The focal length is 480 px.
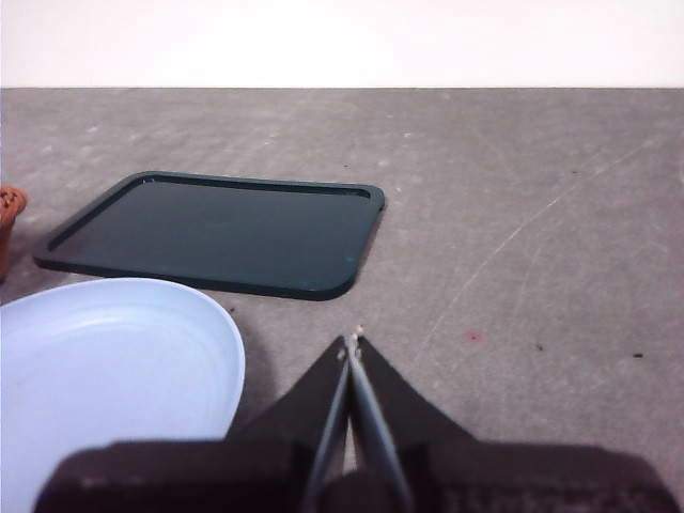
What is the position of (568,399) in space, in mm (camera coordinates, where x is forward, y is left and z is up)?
(250, -112, -74)

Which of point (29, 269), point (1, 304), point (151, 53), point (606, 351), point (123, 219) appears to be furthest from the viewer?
point (151, 53)

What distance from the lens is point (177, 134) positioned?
0.62 meters

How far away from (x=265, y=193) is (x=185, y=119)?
0.29 metres

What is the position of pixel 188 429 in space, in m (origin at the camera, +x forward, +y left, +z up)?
(0.250, 0.084, -0.090)

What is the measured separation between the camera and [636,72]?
2.172ft

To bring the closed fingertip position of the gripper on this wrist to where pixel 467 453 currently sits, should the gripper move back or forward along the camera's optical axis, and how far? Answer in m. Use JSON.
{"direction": "back", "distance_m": 0.067}

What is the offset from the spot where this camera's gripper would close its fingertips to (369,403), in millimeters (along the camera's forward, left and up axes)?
(-28, -3, 0)

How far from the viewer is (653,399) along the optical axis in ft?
0.81

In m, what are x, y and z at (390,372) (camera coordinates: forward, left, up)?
(0.106, -0.009, -0.026)

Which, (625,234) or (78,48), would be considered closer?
(625,234)

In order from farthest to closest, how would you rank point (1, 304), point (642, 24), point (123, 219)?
point (642, 24) > point (123, 219) > point (1, 304)

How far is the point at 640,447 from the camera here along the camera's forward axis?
22.5 cm

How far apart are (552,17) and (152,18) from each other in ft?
1.95

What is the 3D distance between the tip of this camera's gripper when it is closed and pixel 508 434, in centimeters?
14.7

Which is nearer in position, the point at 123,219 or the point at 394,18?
the point at 123,219

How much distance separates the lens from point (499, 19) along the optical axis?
0.66 metres

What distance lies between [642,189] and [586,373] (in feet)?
0.79

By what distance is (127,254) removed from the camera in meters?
0.38

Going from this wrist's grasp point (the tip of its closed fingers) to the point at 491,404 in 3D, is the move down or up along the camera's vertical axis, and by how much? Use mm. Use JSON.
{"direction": "down", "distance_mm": 48}

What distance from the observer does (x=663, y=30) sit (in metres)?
0.63

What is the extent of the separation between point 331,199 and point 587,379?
0.851 ft

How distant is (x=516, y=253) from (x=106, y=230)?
33.8 cm

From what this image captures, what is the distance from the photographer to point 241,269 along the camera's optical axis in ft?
1.16

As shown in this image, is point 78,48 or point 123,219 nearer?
point 123,219

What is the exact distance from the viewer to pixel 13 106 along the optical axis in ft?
2.57

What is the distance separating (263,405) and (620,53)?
0.67m
